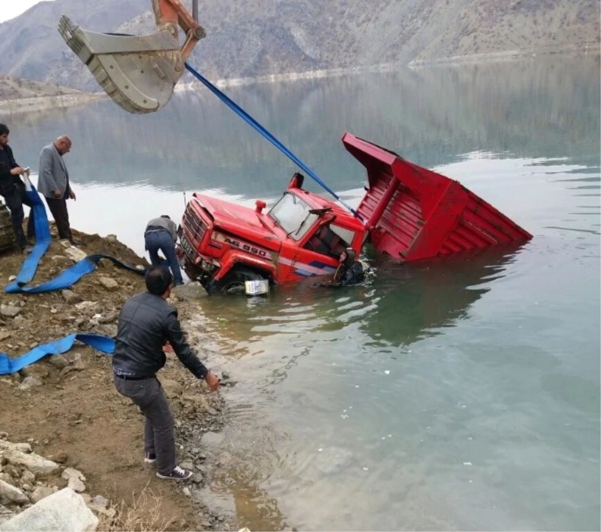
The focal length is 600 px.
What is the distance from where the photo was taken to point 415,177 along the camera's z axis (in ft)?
33.2

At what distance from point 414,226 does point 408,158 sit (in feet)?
40.5

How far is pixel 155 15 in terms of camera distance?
8.00 meters

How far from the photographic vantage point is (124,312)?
4.55 meters

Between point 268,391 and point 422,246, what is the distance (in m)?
5.01

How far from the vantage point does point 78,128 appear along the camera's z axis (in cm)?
4784

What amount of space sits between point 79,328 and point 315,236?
4106 mm

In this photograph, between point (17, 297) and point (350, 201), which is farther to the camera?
point (350, 201)

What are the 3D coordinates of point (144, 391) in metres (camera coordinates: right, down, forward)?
(-1.18, 0.95, 4.57)

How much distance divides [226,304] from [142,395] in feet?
16.0

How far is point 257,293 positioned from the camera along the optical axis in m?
9.38

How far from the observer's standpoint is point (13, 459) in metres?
4.36

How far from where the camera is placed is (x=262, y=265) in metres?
9.52

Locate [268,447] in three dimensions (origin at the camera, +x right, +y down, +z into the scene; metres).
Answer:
(-0.29, 1.67, 5.56)

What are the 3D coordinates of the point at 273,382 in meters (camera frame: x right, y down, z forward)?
(-0.30, 1.32, 6.83)

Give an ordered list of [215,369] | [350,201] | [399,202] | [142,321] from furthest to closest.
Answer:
[350,201] → [399,202] → [215,369] → [142,321]

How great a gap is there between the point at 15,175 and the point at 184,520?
5.96 m

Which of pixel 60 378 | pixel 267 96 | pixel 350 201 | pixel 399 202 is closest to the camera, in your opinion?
pixel 60 378

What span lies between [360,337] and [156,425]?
389 centimetres

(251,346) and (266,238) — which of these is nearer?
(251,346)

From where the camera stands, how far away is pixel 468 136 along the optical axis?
25766 millimetres

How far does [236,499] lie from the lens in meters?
4.78

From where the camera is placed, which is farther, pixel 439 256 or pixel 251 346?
pixel 439 256
